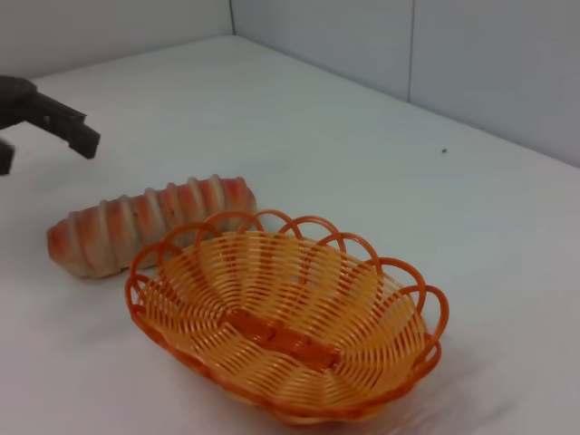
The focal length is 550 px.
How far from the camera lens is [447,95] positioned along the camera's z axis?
56.4 centimetres

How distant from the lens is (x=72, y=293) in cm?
37.1

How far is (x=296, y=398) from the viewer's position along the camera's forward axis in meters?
0.27

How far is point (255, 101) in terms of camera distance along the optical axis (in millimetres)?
657

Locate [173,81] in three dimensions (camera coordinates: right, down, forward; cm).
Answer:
(-16.5, -18.6, 74.4)

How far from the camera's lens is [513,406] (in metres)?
0.27

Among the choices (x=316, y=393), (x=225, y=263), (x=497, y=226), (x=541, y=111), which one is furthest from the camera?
(x=541, y=111)

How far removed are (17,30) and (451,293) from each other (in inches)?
27.99

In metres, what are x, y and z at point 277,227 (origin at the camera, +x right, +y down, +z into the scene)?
(-0.014, 0.006, 0.419)

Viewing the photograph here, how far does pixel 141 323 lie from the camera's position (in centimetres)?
28.1

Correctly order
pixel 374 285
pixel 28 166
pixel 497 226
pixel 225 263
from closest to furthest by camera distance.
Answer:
pixel 374 285 < pixel 225 263 < pixel 497 226 < pixel 28 166

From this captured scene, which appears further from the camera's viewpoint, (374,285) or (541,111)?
(541,111)

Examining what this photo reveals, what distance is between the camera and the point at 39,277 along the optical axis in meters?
0.39

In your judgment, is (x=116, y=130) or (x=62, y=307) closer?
(x=62, y=307)

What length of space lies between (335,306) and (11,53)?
682 mm

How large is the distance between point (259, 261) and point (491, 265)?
152mm

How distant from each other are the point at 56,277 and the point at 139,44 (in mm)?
571

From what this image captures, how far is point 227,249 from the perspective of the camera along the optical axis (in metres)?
0.35

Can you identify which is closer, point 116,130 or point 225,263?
point 225,263

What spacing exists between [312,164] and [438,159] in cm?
11.3

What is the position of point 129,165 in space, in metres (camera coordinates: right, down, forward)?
(-0.161, -0.051, 0.531)

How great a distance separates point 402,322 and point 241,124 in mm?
368

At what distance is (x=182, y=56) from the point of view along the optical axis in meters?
0.84
